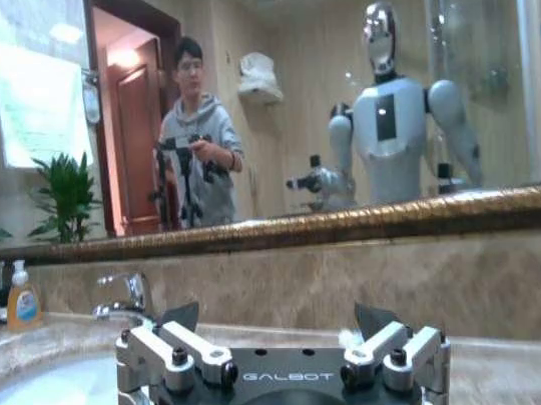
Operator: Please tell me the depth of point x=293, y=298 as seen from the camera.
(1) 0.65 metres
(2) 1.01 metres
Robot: 1
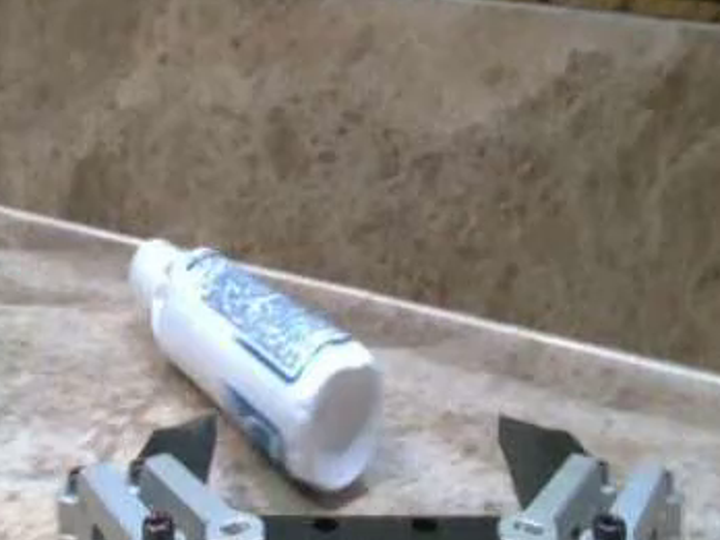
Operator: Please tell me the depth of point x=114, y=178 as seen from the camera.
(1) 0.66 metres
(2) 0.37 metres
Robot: 2
